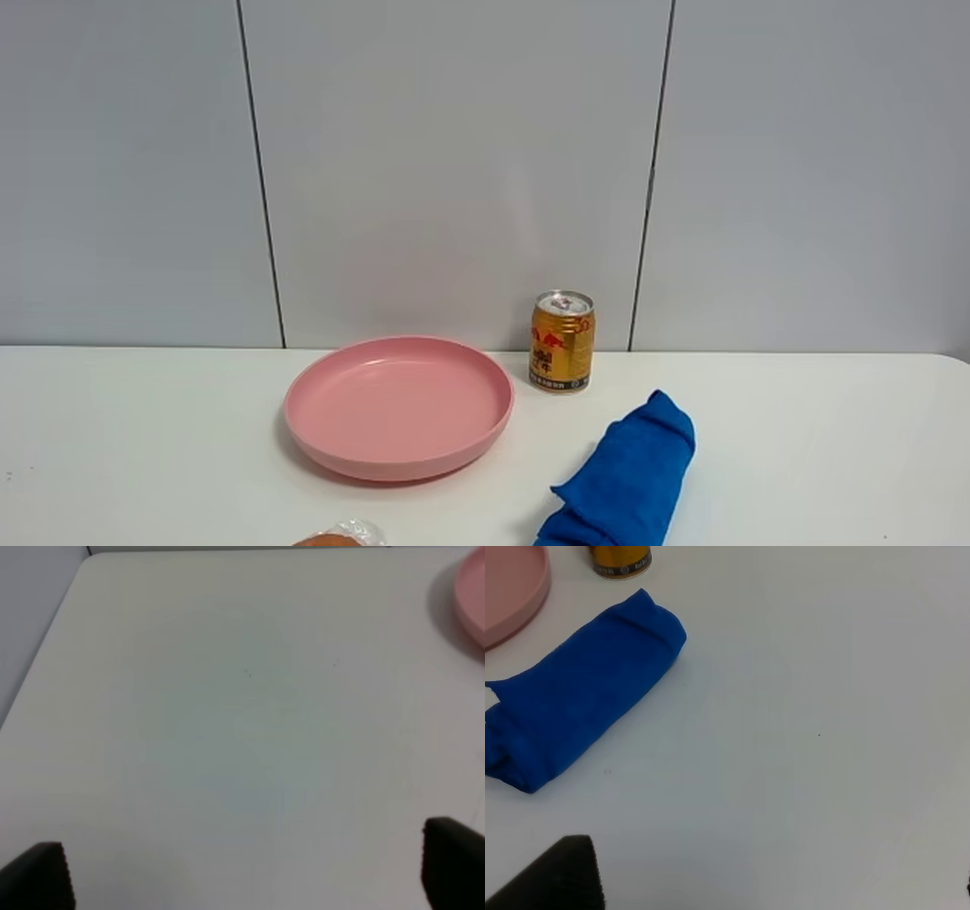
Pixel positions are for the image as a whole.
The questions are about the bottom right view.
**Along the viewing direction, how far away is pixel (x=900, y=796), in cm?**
about 41.0 cm

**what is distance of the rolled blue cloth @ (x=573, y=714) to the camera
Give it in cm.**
about 42.8 cm

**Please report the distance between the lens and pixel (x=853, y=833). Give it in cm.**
about 39.2 cm

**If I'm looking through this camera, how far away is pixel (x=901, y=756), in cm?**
about 43.4 cm

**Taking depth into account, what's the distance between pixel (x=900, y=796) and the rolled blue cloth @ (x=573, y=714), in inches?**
about 10.1 in

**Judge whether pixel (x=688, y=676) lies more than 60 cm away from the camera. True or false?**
false

